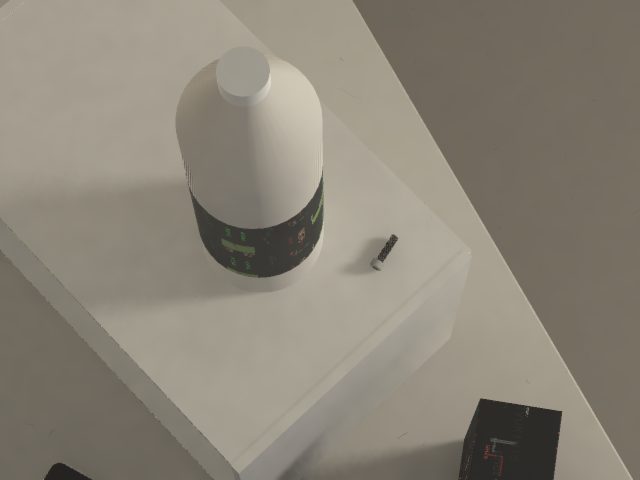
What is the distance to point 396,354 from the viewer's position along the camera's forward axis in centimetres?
138.2

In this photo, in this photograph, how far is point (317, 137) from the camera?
3.538 feet

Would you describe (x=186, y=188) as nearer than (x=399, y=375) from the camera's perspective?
Yes

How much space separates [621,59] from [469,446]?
1.210 metres

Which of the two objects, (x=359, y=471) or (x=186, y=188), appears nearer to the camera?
(x=186, y=188)

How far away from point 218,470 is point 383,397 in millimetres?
149

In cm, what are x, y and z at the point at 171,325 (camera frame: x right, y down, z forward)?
(-10.5, 6.1, 128.8)

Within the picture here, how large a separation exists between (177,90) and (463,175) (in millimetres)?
1154

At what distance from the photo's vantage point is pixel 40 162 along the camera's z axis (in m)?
1.323

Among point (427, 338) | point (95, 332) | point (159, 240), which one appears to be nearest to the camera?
point (159, 240)

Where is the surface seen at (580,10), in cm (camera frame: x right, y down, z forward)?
(36.2, -31.9, 252.2)

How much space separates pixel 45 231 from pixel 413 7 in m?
1.299

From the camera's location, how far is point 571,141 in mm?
2467

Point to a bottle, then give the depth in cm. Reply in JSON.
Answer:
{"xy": [254, 168], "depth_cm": 105.9}

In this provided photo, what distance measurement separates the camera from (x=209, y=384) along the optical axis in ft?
4.185

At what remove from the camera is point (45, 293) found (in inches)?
60.73

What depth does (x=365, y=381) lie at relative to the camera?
4.489 ft

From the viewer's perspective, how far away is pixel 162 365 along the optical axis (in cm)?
128.0
